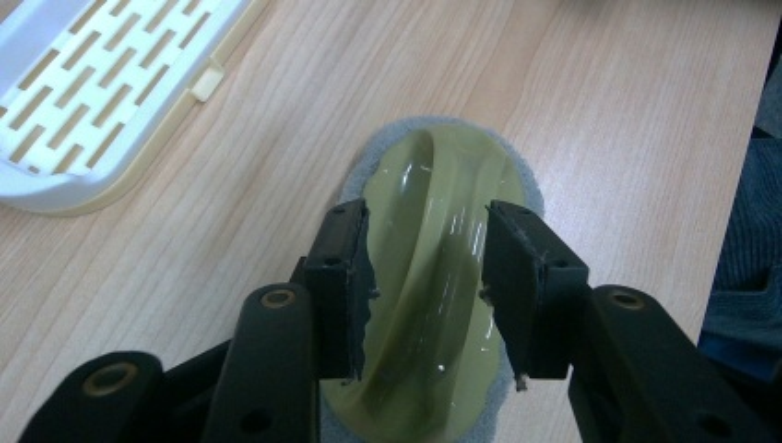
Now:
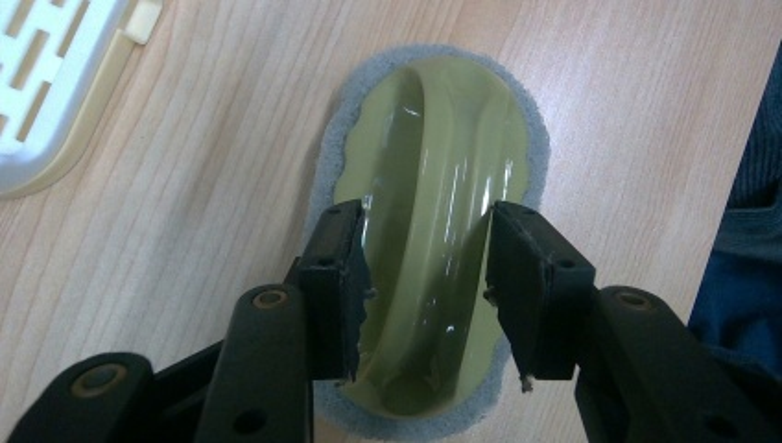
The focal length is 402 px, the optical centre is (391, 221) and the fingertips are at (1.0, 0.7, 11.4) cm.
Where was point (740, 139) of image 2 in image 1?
[721, 220]
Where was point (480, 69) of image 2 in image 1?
[484, 135]
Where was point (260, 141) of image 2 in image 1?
[289, 186]
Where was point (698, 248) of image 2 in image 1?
[690, 316]
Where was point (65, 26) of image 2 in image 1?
[146, 83]
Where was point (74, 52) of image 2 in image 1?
[148, 103]
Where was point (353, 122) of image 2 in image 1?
[371, 173]
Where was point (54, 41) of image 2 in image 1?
[134, 93]
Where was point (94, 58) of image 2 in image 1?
[164, 108]
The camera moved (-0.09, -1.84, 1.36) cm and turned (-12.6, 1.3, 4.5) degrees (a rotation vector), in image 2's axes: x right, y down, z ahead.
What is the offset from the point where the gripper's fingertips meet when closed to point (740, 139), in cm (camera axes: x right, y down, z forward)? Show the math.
In image 1: (721, 220)
Lens distortion: small
Without the rotation = (721, 220) rotated by (12.6, -1.3, -4.5) degrees = (712, 105)
Disparity in y = 105 - 139 = -34 px
Pixels from centre = 105 - 221 = -116 px
Depth = (focal length * move down - pixels from centre * move ahead) / disparity = (402 * (-1.84) - (-116) * 1.36) / (-34) = (-739.68 - (-157.76)) / (-34) = -581.92 / (-34) = 17.1 cm
Right of the camera ≈ 15.0 cm
Down from the camera ≈ -3.6 cm
Offset = (right, down, depth) - fingertips = (15.0, -3.6, 17.1) - (1.0, 0.7, 11.4) = (14.0, -4.3, 5.7) cm
Is that point where the fingertips would close? no
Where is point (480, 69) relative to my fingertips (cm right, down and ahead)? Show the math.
In image 1: (484, 135)
Lens distortion: small
Without the rotation = (484, 135) rotated by (12.6, -1.3, -4.5) degrees = (470, 30)
Disparity in y = 30 - 69 = -39 px
Pixels from centre = 30 - 221 = -191 px
Depth = (focal length * move down - pixels from centre * move ahead) / disparity = (402 * (-1.84) - (-191) * 1.36) / (-39) = (-739.68 - (-259.76)) / (-39) = -479.92 / (-39) = 12.3 cm
Right of the camera = (x - centre x) * depth / focal length = (480 - 391) * 12.3 / 402 = 2.7 cm
Down from the camera = (y - centre y) * depth / focal length = (69 - 221) * 12.3 / 402 = -4.7 cm
Offset = (right, down, depth) - fingertips = (2.7, -4.7, 12.3) - (1.0, 0.7, 11.4) = (1.7, -5.4, 0.9) cm
Is that point where the fingertips would close? no
